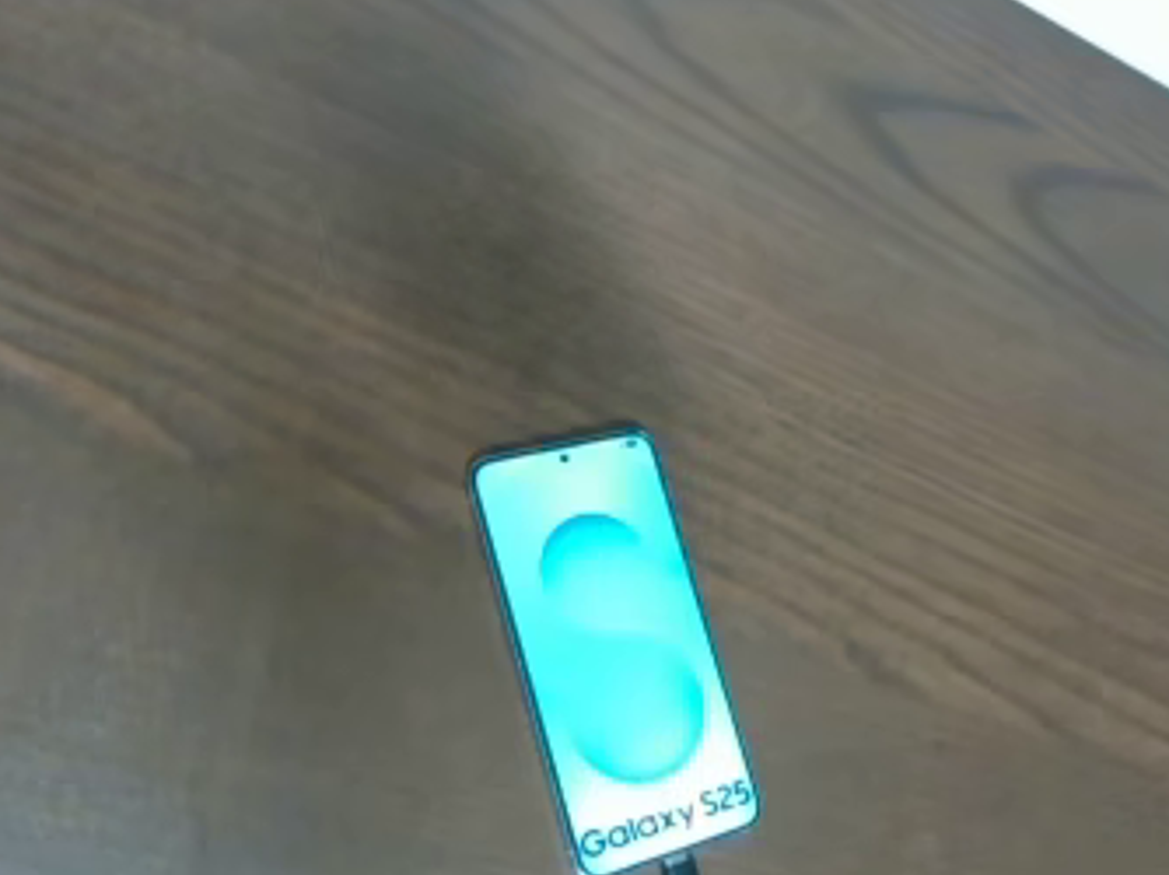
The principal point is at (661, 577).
**Measured from the camera, what are the coordinates of the phone along x right, y down, z forward? Please use inches.**
(-0.6, 1.2, 15.3)

